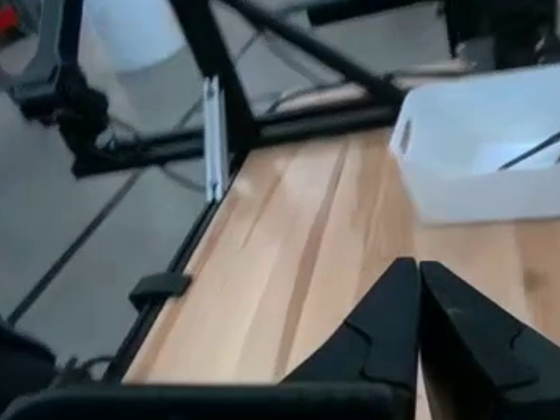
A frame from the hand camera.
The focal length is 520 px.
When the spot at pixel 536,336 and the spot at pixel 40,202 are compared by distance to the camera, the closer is the spot at pixel 536,336.
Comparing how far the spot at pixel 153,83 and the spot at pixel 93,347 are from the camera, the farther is the spot at pixel 153,83.
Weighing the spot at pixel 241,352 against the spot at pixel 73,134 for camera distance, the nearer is the spot at pixel 241,352.
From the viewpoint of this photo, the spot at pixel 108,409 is 3.8 cm away.
